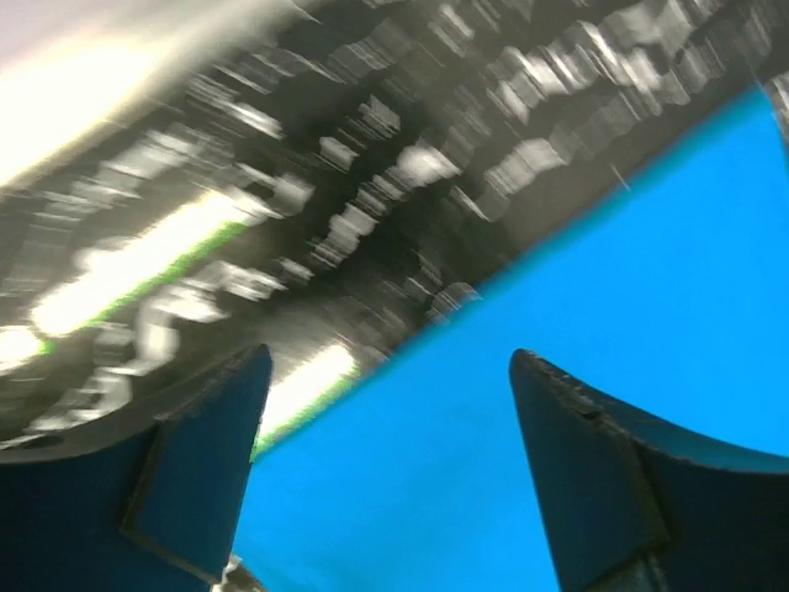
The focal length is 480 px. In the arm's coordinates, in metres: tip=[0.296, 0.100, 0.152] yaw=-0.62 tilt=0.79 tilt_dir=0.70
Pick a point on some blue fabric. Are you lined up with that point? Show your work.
Blue fabric: at (658, 301)
Where the gripper would land, going straight down: (333, 308)
Error right in the image ~ 0.230 m
Error up in the image ~ 0.001 m
Image right, in the arm's axes = (cos(yaw), sin(yaw)) = (cos(-0.62), sin(-0.62)) = (0.814, -0.581)
Image up, in the arm's axes = (-sin(yaw), cos(yaw)) = (0.581, 0.814)
Move = error right * image right + error up * image up = 0.230 * (0.814, -0.581) + 0.001 * (0.581, 0.814) = (0.188, -0.133) m
Goal = tip + move = (0.296, 0.100) + (0.188, -0.133) = (0.484, -0.033) m
Length of the move = sqrt(0.188**2 + (-0.133)**2) = 0.230 m
Lined up (within 0.02 m)? 0.230 >= 0.02, so no
